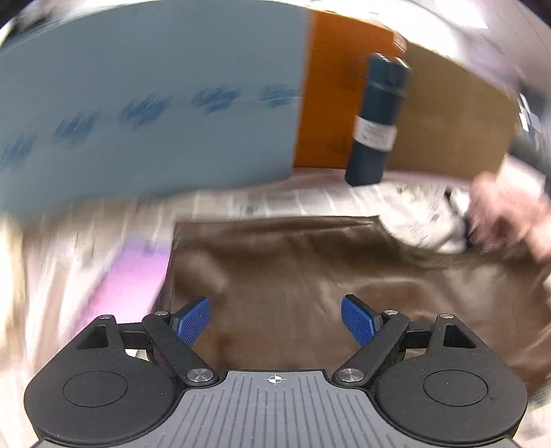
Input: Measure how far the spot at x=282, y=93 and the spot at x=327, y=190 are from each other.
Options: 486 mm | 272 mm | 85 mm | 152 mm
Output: 152 mm
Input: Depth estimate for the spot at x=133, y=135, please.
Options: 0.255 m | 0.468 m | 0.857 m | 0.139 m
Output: 0.255 m
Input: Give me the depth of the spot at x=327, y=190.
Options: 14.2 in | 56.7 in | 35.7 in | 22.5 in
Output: 14.2 in
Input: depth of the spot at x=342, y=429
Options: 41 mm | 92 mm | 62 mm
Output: 41 mm
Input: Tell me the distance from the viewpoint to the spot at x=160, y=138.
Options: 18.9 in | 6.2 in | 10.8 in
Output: 10.8 in
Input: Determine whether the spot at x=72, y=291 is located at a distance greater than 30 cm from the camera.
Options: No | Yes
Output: No
